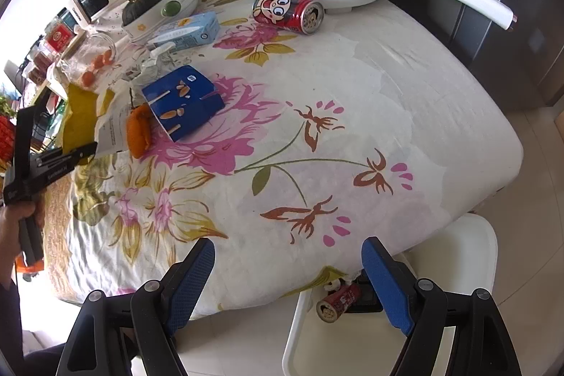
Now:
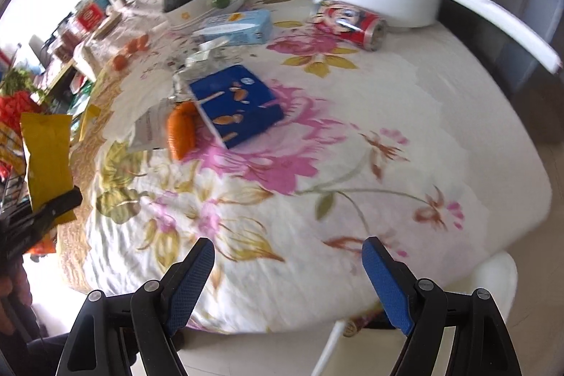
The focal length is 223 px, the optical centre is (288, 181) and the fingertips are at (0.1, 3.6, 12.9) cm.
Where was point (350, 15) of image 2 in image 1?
[284, 3]
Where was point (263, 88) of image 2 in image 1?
[205, 82]
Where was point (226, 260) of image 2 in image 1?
[177, 242]
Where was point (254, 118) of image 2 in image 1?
[195, 110]
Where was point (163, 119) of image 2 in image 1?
[123, 124]
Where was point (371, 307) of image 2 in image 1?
[316, 278]
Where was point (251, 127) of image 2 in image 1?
[193, 118]
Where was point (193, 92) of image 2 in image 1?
[144, 95]
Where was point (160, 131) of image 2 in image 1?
[122, 135]
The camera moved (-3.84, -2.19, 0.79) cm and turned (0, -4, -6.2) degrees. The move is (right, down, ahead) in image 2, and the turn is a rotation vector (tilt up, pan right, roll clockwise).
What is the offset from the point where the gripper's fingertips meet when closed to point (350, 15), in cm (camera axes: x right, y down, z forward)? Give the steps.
Same point in image 1: (284, 3)
Lens distortion: too large to triangulate
Depth by eye ~ 19.6 cm
Right of the camera ~ 7.1 cm
Down from the camera ~ -19.2 cm
Offset = (right, down, depth) - fingertips = (7.1, -19.2, 19.6) - (0.1, 3.6, 12.9) = (7.0, -22.8, 6.7) cm
Would the fingertips close on that exact spot? no
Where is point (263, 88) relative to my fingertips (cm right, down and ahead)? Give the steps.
Same point in image 1: (205, 82)
Lens distortion: too large to triangulate
Depth by eye ~ 21.2 cm
Right of the camera ~ -2.6 cm
Down from the camera ~ -9.5 cm
Offset = (right, down, depth) - fingertips = (-2.6, -9.5, 21.2) - (0.1, 3.6, 12.9) = (-2.7, -13.1, 8.3) cm
Would the fingertips close on that exact spot? no
